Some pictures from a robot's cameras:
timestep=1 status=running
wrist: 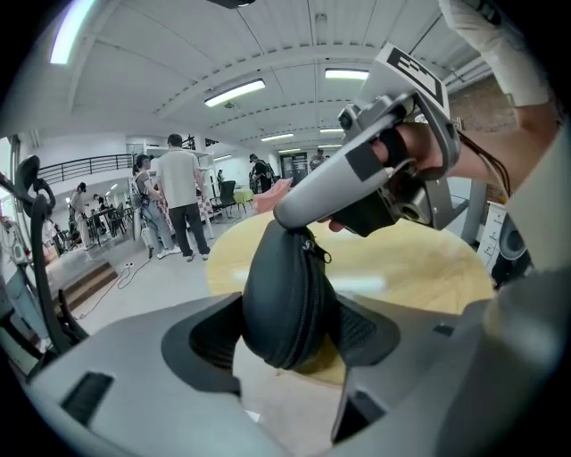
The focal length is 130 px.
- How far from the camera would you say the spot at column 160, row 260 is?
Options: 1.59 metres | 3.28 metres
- 1.59 metres
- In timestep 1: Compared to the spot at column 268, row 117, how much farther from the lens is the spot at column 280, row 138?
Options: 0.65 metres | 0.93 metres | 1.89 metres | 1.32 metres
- 1.32 metres
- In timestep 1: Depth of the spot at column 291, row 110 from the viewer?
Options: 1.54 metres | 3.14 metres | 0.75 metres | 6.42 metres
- 3.14 metres
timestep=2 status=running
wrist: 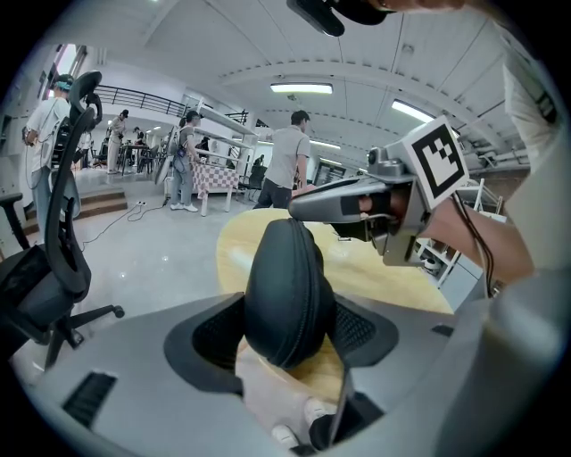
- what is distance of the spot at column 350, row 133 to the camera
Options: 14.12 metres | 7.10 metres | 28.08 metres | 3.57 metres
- 3.57 metres
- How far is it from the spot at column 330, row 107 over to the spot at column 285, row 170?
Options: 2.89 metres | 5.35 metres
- 2.89 metres
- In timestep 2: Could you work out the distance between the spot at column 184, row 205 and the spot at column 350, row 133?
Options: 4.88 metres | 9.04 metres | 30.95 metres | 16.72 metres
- 4.88 metres
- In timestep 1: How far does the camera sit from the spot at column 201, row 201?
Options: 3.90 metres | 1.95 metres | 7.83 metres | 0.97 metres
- 1.95 metres
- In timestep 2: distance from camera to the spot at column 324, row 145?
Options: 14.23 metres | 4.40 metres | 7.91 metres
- 4.40 metres
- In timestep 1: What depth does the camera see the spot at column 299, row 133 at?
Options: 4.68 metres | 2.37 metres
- 4.68 metres
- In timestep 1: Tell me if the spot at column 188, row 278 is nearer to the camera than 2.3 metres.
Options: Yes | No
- Yes
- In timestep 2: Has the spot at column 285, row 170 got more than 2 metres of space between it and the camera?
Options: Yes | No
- No
